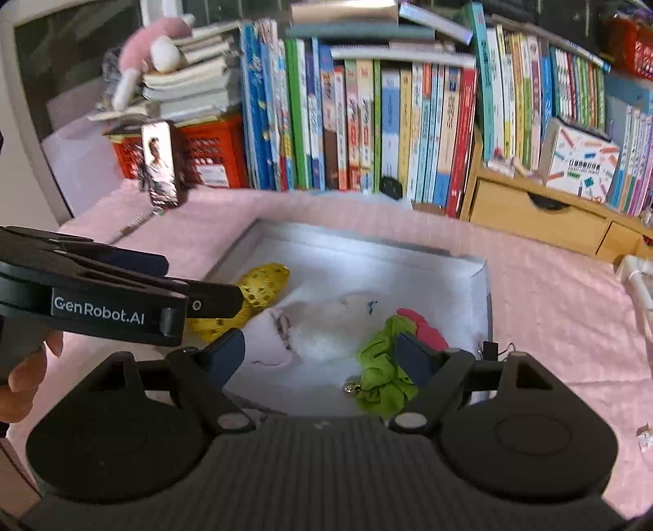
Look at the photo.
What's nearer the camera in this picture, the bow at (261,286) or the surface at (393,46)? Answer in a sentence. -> The bow at (261,286) is the nearer one.
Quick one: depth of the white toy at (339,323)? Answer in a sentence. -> It's roughly 22.3 centimetres from the lens.
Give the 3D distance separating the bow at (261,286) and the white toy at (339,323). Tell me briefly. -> Roughly 9.3 centimetres.
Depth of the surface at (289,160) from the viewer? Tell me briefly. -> Close to 48.8 centimetres.
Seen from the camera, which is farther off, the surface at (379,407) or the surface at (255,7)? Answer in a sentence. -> The surface at (255,7) is further.
